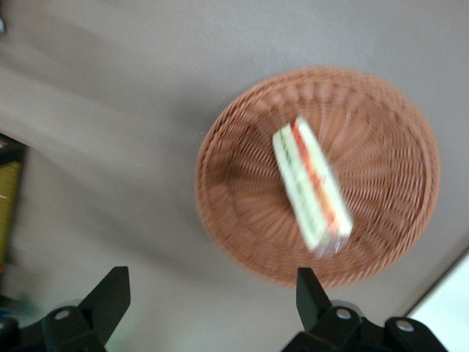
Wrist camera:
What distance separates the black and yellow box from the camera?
412 mm
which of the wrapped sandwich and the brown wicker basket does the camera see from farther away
the brown wicker basket
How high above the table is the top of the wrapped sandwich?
132 mm
